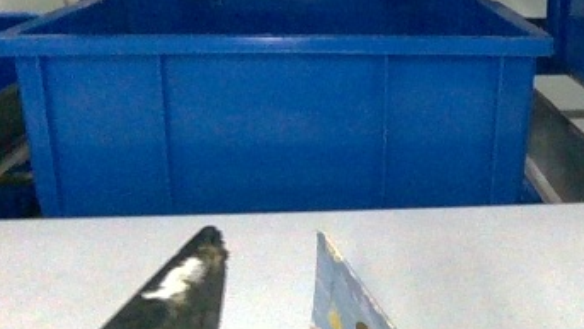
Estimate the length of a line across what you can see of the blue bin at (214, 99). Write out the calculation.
Real span ≈ 43.2 cm
Opposite edges: (22, 103), (529, 93)
Span in the image = sqrt((529 - 22)^2 + (103 - 93)^2) = 507 px
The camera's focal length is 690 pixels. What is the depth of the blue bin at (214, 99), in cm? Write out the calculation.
Depth = focal length * real span / span in the image = 690 * 43.2 / 507 = 58.8 cm
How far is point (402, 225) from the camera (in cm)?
53.8
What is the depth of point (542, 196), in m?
0.77
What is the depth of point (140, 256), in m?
0.50
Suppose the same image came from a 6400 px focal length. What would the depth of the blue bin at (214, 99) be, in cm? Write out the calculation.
Depth = focal length * real span / span in the image = 6400 * 43.2 / 507 = 545.3 cm
